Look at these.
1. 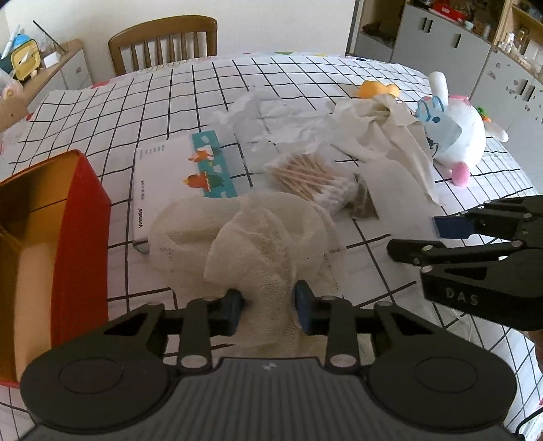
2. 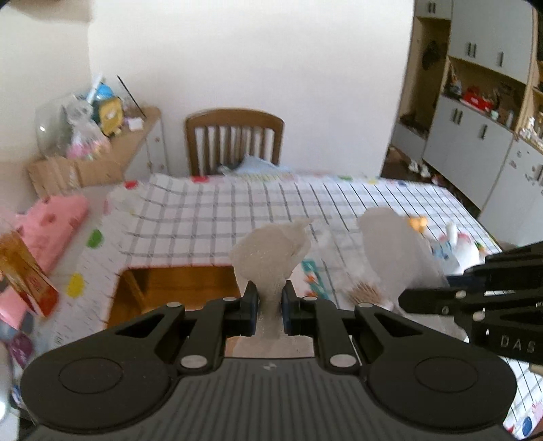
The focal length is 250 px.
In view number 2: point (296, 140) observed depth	1.28 m
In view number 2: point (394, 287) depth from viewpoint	0.16 m
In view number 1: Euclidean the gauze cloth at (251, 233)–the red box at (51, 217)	0.22 m
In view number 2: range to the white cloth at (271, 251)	0.14 m
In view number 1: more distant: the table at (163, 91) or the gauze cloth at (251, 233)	the table
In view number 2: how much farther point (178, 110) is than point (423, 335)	1.00 m
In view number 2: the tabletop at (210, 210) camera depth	0.52 m
